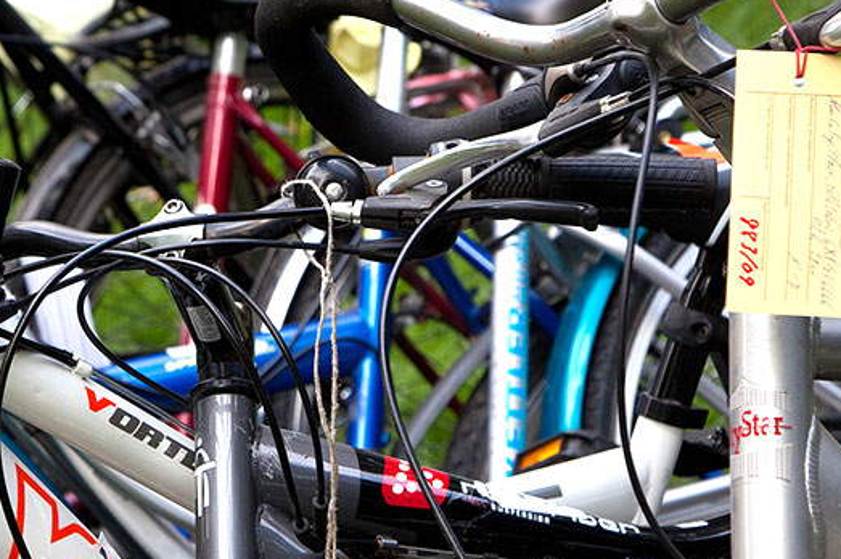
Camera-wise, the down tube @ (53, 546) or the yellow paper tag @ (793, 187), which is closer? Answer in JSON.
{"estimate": "yellow paper tag"}

